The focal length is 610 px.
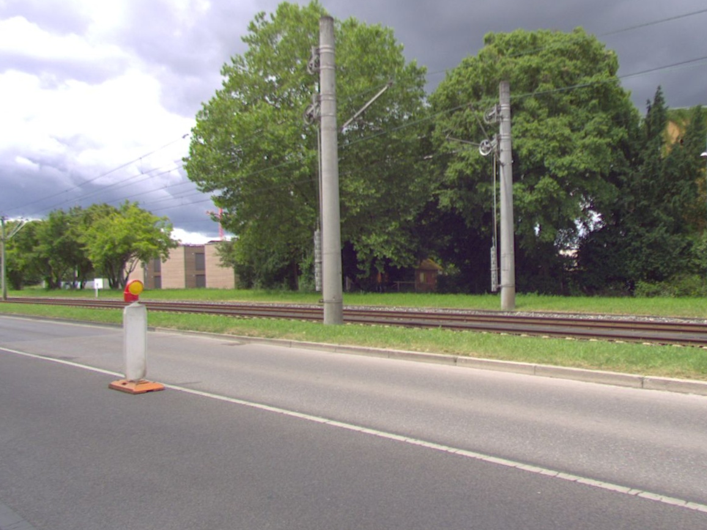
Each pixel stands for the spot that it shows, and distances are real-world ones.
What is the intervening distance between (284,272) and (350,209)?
1674cm

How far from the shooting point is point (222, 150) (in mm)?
35199

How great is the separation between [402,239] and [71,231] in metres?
38.8

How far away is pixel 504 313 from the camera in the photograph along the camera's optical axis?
21317 mm

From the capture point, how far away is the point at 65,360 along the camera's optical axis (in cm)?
1220

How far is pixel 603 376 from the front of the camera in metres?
8.00

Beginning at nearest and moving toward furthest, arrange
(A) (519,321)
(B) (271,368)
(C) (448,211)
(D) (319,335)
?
(B) (271,368) < (D) (319,335) < (A) (519,321) < (C) (448,211)

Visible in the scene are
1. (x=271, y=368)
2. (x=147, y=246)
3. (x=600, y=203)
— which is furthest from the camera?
(x=147, y=246)

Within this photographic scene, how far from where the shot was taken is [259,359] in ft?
37.9

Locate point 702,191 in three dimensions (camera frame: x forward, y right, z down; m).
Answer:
(29.85, 17.97, -3.73)

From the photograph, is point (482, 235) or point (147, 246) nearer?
point (482, 235)

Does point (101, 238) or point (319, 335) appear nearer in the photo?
point (319, 335)

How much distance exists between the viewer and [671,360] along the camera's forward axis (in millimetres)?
7942

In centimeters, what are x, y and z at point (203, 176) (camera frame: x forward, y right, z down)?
(3571, -839, -488)

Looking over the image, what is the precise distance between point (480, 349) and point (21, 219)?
58999 millimetres

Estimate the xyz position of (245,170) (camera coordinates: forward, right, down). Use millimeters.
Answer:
(34178, -5787, -5015)

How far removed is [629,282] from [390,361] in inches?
1024

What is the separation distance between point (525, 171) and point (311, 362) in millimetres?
22294

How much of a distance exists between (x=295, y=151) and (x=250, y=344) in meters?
23.4

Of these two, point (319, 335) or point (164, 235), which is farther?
point (164, 235)

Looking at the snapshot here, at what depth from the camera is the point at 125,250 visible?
175 feet

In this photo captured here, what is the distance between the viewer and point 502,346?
33.2 ft

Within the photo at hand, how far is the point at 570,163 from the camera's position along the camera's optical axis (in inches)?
1108
